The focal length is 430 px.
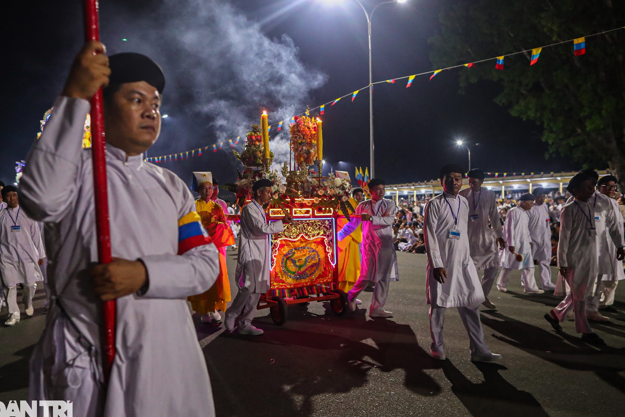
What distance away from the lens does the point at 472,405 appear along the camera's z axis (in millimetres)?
3609

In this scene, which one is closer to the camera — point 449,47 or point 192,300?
point 192,300

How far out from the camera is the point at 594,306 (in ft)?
20.6

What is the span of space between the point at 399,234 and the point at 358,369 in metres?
13.6

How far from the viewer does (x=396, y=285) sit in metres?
9.33

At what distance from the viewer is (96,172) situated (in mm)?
1280

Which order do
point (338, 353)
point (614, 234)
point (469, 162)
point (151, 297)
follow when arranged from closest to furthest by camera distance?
point (151, 297) < point (338, 353) < point (614, 234) < point (469, 162)

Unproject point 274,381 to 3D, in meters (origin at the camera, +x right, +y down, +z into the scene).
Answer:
(-0.37, 1.70, 4.19)

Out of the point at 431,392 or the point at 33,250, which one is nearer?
the point at 431,392

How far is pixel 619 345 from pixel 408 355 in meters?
2.55

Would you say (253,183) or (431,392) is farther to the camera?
(253,183)

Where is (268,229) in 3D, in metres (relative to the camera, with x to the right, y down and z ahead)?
(-0.59, 0.28, 5.76)

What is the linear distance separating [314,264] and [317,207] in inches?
35.9

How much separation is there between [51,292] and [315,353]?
405 cm

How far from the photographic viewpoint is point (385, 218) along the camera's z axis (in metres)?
6.89

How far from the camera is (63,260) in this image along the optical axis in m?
1.32

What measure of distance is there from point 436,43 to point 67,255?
79.0 feet

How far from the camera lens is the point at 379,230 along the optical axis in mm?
7116

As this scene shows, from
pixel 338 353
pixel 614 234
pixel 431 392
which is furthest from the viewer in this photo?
pixel 614 234

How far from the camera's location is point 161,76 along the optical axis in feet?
5.01

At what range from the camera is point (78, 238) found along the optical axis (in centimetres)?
131

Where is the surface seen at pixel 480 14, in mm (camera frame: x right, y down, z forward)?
(7856, -9056, 20026)

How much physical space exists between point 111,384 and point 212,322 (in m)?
5.61
